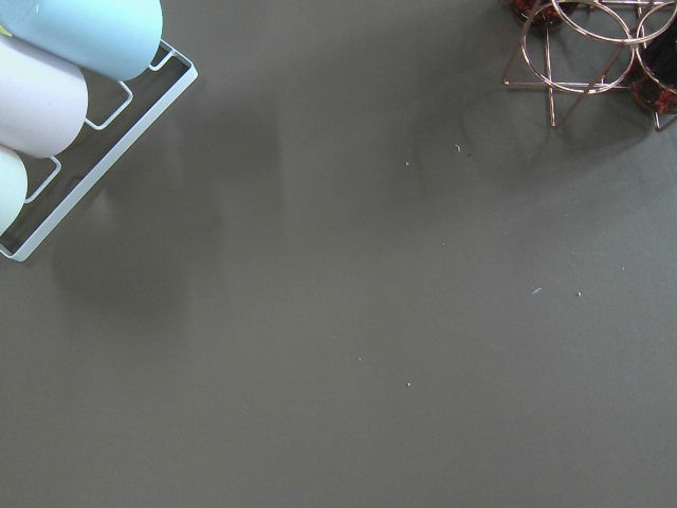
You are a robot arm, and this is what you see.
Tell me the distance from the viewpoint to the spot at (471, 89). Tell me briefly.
From the lens, the spot at (471, 89) is about 44 cm away.
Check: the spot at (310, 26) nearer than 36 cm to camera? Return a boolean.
false
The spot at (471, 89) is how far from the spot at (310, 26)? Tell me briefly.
As the crow flies, the spot at (310, 26) to the spot at (471, 89) is 16 cm.
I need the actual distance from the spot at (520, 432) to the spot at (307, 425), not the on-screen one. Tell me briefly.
Between the spot at (520, 432) and the spot at (307, 425), the distance is 16 cm.
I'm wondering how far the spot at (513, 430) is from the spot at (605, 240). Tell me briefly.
From the spot at (605, 240) to the spot at (513, 430) it is 17 cm.
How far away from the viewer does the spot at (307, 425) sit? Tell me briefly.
Relative to the camera, the spot at (307, 425) sits at a depth of 38 cm.
